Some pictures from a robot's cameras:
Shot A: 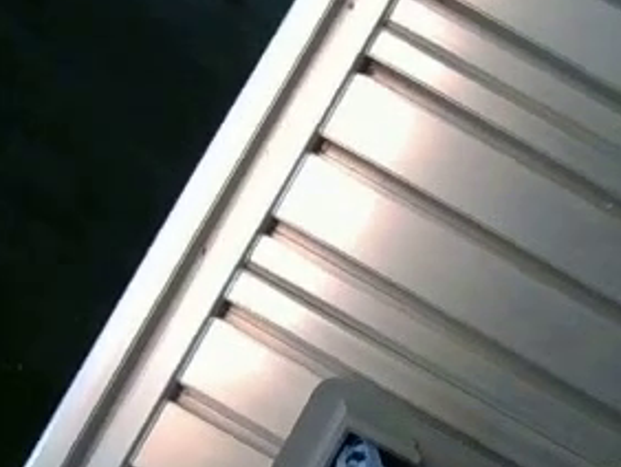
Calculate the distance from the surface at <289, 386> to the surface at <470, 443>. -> 3.1 inches
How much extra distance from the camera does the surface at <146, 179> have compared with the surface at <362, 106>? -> 31.2 inches
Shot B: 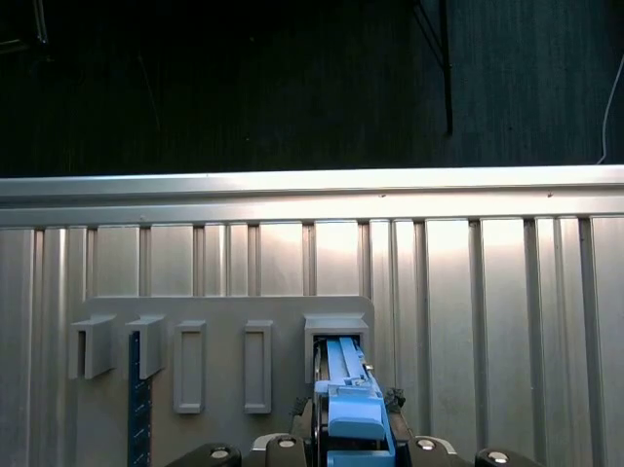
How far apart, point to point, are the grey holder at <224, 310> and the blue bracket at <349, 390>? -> 5.8 inches
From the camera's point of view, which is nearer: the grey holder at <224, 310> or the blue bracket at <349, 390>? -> the blue bracket
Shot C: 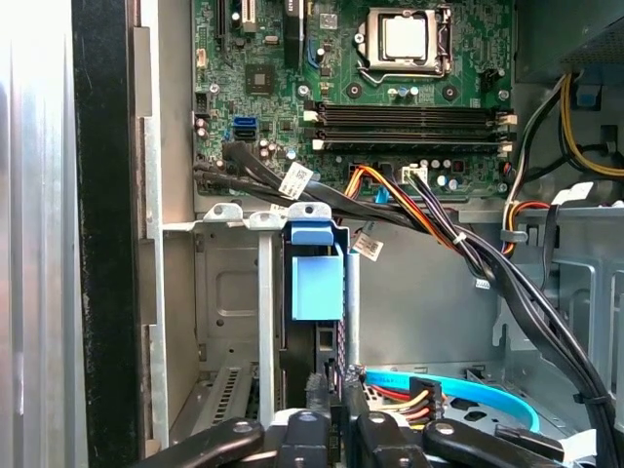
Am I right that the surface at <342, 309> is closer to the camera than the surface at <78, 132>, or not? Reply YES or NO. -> NO
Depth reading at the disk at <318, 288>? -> 6.2 inches
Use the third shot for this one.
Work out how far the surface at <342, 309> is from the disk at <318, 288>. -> 0.6 inches
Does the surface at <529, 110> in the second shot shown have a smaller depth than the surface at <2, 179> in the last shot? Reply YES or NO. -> NO
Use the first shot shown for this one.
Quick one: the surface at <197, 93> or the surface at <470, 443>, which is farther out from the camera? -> the surface at <197, 93>
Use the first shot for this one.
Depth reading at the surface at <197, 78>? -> 46.3 inches
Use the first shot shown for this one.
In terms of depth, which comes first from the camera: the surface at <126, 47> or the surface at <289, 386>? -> the surface at <289, 386>
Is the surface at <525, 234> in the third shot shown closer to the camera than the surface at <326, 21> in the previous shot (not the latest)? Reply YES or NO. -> YES
